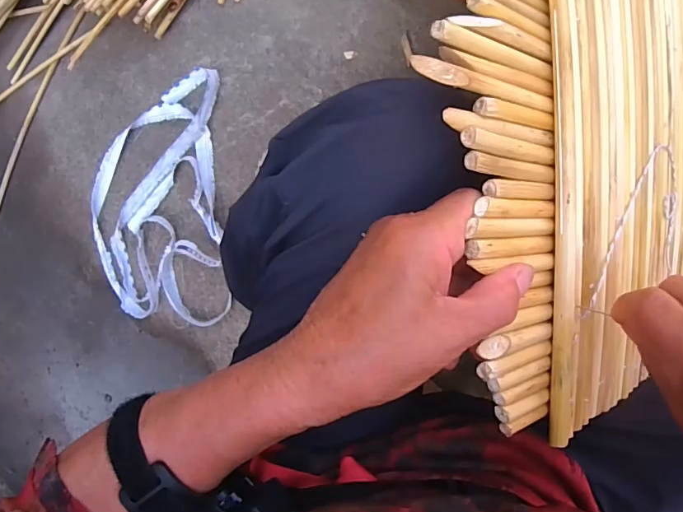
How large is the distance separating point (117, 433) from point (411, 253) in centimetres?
16.3

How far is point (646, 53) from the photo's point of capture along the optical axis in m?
0.278

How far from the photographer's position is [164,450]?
0.207m

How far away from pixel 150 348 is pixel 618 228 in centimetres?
61.9

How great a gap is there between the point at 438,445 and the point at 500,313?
14.0 centimetres

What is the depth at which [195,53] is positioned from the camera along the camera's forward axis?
23.36 inches

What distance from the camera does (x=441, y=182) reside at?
9.09 inches

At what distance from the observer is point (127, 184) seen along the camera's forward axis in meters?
0.624

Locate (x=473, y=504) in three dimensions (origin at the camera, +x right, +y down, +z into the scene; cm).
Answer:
(6.3, 12.7, 23.0)

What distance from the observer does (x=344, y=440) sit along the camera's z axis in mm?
307

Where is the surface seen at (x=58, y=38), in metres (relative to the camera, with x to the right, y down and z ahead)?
(-0.397, -0.287, 0.562)

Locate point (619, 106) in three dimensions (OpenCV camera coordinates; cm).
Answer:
(16.1, -9.2, 25.9)

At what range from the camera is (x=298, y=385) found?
20.1 centimetres

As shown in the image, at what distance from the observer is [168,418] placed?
0.213 meters

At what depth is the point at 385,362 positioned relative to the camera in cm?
19.2

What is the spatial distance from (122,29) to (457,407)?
2.015 ft
